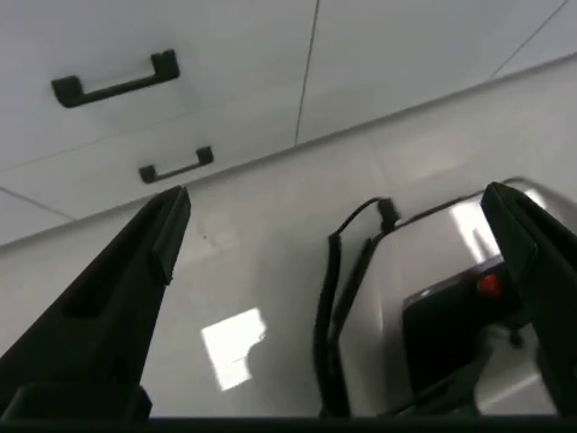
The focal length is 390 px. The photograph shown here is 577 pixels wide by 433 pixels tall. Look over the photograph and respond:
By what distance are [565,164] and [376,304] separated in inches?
23.37

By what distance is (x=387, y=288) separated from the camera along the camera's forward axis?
514 mm

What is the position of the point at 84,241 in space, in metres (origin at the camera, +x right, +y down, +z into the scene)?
(-0.357, 0.044, 0.715)

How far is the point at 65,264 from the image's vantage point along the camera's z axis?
70.8 cm

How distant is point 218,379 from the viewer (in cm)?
69.3

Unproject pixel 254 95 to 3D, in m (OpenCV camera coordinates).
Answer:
(-0.038, -0.140, 0.464)

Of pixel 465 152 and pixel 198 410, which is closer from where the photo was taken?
pixel 198 410

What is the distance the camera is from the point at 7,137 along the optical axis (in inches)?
14.91

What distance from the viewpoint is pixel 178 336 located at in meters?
0.696

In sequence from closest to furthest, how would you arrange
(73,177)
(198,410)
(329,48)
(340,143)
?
1. (329,48)
2. (73,177)
3. (198,410)
4. (340,143)

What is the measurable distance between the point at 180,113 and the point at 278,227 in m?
0.338

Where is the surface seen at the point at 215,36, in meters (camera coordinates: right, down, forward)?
(-0.062, -0.156, 0.350)

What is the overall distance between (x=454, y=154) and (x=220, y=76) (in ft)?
1.822

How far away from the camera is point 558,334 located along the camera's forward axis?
0.294 ft

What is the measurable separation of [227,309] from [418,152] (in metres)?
0.478

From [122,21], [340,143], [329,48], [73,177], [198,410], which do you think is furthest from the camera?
[340,143]

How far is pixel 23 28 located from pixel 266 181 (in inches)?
19.51

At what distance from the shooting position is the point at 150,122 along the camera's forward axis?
0.438 meters

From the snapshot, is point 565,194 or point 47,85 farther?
point 565,194

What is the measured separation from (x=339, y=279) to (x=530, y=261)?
1.734 ft

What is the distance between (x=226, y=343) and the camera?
703 millimetres

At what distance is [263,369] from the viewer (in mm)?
703

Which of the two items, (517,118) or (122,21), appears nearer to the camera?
(122,21)
